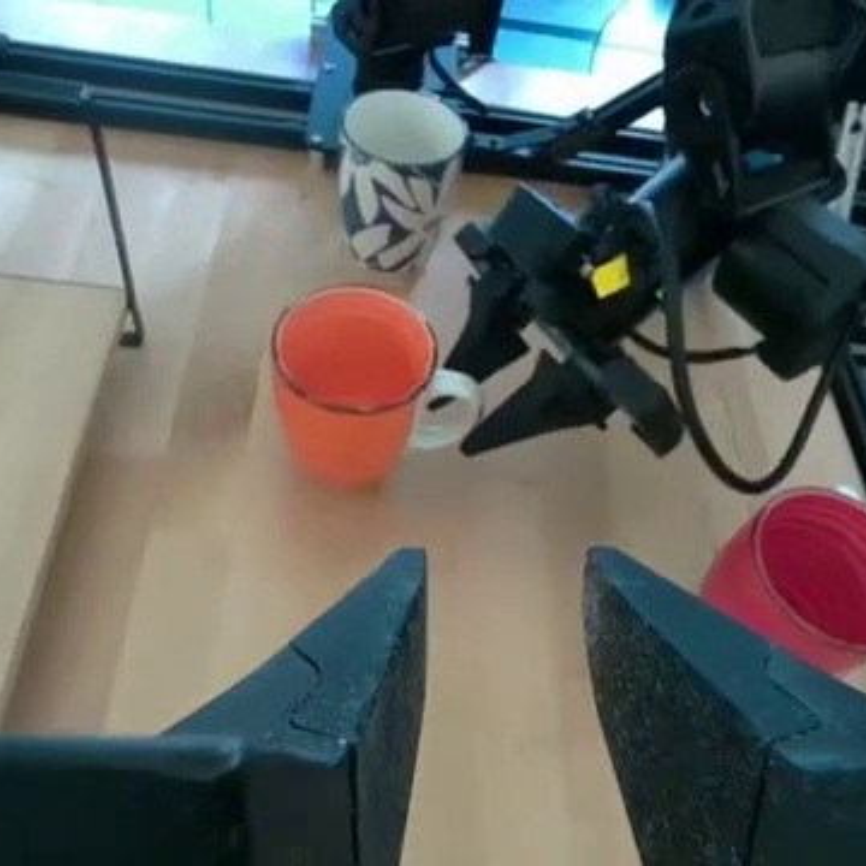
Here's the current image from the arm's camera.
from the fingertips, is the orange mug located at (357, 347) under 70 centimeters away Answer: yep
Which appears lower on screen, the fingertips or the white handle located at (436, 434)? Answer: The fingertips.
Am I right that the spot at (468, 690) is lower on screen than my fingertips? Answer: Yep.
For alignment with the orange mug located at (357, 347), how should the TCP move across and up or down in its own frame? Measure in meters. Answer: 0.054 meters to the left and 0.048 meters down.
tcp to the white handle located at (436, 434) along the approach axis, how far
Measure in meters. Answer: Approx. 0.351 meters.
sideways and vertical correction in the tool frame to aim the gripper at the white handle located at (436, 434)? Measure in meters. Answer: 0.008 meters to the left and 0.103 meters down.
